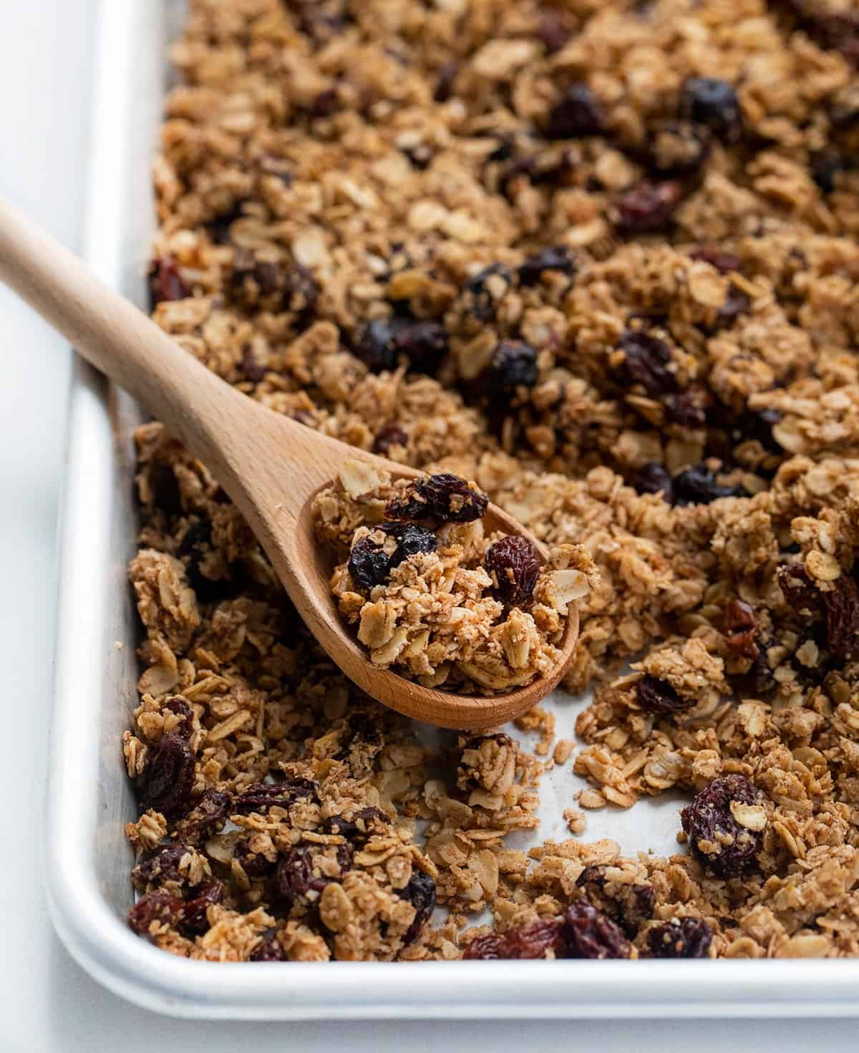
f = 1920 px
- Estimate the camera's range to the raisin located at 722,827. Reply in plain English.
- Its depth is about 32.3 centimetres.
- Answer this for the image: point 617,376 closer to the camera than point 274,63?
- Yes.
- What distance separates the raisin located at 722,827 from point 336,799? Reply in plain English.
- Somewhere around 6.5 centimetres.
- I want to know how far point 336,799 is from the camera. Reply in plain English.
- It's 32.2 centimetres away.
